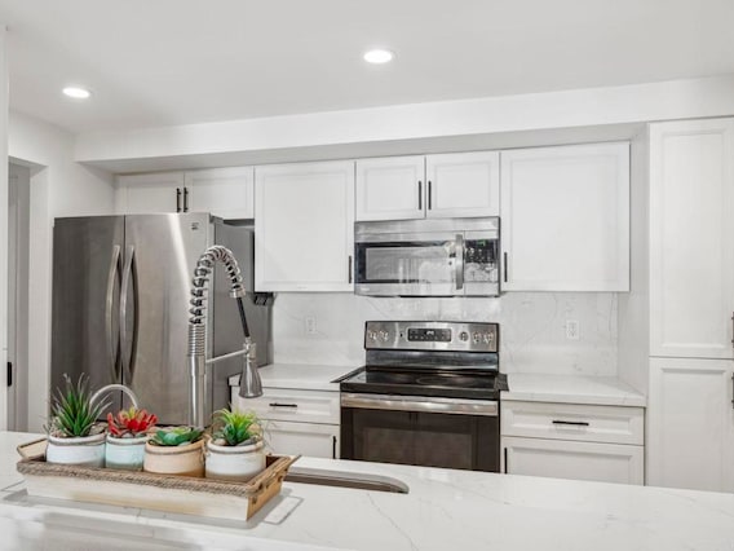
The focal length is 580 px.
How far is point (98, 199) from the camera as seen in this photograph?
11.7ft

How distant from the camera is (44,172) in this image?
316 centimetres

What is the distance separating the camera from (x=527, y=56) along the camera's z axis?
7.61 ft

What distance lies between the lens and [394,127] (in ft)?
9.59

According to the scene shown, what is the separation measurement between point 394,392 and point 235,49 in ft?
5.65

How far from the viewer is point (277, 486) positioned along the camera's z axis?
128 cm

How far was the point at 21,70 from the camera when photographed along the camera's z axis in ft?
7.91

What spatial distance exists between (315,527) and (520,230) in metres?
2.24

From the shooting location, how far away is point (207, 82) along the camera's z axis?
2566mm

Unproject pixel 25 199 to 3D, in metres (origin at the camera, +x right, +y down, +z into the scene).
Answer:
(-1.94, -0.43, 3.21)

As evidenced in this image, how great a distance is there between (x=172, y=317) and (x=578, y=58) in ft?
7.38

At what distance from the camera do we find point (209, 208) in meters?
3.51

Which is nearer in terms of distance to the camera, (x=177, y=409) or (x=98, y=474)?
(x=98, y=474)

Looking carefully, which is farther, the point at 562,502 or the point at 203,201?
the point at 203,201

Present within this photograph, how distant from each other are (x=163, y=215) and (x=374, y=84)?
1.30 m

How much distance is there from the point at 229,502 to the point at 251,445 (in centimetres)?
12

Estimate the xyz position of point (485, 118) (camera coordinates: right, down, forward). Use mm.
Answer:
(572, -761, 2813)

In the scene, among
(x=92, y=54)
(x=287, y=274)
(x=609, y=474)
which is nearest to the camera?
(x=92, y=54)

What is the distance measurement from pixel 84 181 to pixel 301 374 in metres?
1.76

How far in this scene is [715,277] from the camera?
2603mm

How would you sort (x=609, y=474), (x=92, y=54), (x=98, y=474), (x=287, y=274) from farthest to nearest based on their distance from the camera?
(x=287, y=274) → (x=609, y=474) → (x=92, y=54) → (x=98, y=474)

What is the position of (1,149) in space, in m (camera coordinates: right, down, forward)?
(-1.26, -0.43, 1.94)

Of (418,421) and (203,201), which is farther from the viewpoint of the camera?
(203,201)
